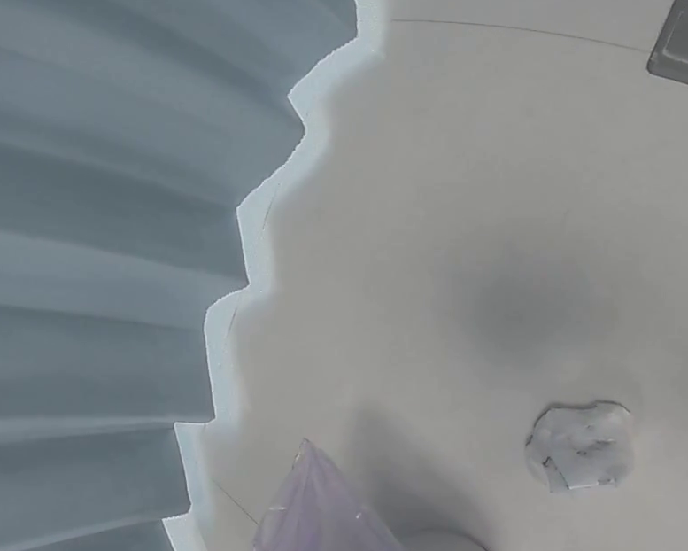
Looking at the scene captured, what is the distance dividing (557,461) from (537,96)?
0.39m

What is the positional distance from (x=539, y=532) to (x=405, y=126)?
1.682 ft

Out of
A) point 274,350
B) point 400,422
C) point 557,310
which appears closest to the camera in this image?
point 557,310

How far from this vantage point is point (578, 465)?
314 millimetres

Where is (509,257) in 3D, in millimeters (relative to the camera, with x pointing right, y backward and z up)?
(175, -484, 25)

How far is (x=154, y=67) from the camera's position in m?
0.54

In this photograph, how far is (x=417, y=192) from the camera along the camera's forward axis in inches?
22.51

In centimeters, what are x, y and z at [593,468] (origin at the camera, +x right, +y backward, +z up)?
(19.8, -30.5, -14.4)

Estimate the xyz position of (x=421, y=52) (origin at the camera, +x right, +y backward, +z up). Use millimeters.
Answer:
(91, -603, 295)

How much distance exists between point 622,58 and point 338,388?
51.8 cm

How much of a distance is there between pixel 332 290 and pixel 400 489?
0.28 metres

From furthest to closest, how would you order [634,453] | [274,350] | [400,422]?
[274,350], [400,422], [634,453]

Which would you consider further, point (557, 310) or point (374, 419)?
point (374, 419)

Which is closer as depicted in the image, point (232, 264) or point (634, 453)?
point (634, 453)

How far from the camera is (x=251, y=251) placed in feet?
2.44

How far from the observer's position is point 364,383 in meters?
0.58

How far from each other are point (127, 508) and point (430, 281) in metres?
0.59

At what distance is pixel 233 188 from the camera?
735 millimetres

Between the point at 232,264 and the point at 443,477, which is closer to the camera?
the point at 443,477

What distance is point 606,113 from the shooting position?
441mm

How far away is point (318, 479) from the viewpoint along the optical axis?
1.091ft

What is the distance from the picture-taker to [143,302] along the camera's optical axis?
26.58 inches

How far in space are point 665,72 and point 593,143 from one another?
0.363 ft
